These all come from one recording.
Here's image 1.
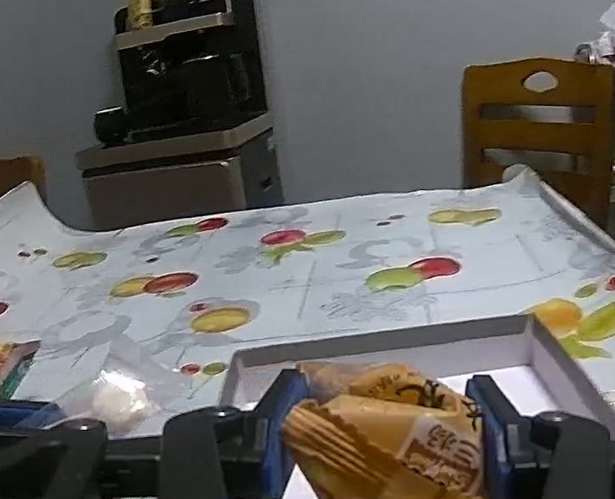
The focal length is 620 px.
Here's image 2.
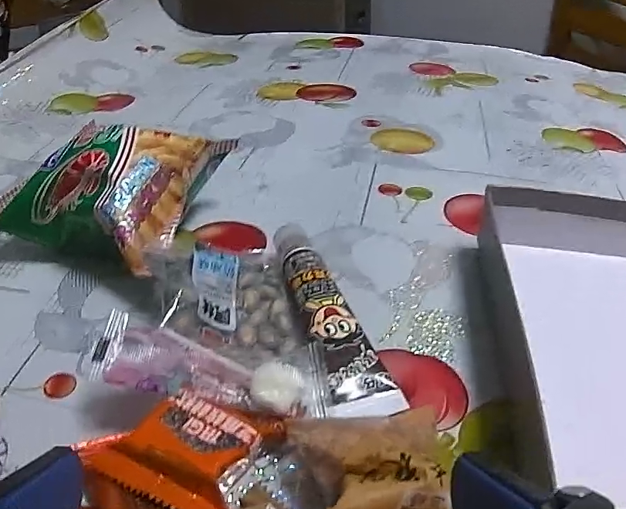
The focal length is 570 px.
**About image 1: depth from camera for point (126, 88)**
From where the picture was taken, point (126, 88) is about 167.2 cm away.

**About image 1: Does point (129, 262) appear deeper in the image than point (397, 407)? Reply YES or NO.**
YES.

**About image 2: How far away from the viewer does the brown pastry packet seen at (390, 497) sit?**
Judging by eye, the brown pastry packet seen at (390, 497) is 16.1 cm from the camera.

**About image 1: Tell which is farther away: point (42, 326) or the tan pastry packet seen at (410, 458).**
Between point (42, 326) and the tan pastry packet seen at (410, 458), the one lying at greater depth is point (42, 326).

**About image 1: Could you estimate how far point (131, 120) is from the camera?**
Point (131, 120) has a depth from the camera of 159.9 cm.

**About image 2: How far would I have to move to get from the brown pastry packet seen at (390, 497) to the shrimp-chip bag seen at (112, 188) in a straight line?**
Going straight from the brown pastry packet seen at (390, 497) to the shrimp-chip bag seen at (112, 188) covers 22.6 cm.

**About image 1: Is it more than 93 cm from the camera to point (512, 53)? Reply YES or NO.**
YES.

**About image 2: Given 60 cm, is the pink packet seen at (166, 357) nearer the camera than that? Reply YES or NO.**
YES.

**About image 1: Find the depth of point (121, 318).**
Point (121, 318) sits 60.1 cm from the camera.

